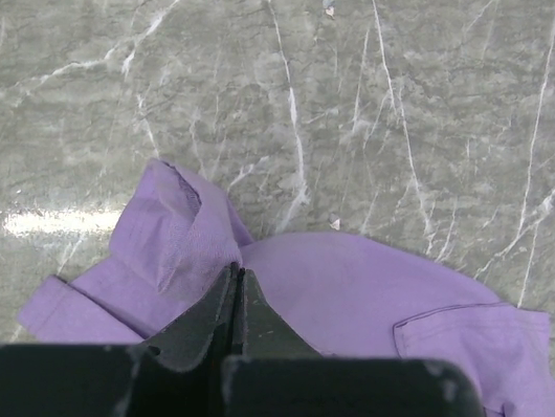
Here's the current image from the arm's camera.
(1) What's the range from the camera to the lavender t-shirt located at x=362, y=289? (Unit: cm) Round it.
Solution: Roughly 36 centimeters from the viewpoint.
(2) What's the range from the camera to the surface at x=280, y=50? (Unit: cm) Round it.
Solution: Roughly 37 centimeters from the viewpoint.
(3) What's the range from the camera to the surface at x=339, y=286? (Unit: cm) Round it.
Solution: Roughly 36 centimeters from the viewpoint.
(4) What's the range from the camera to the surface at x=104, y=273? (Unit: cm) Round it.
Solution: Roughly 32 centimeters from the viewpoint.
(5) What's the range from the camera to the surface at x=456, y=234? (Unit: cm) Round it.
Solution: Roughly 40 centimeters from the viewpoint.
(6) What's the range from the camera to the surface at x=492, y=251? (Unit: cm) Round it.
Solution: Roughly 41 centimeters from the viewpoint.
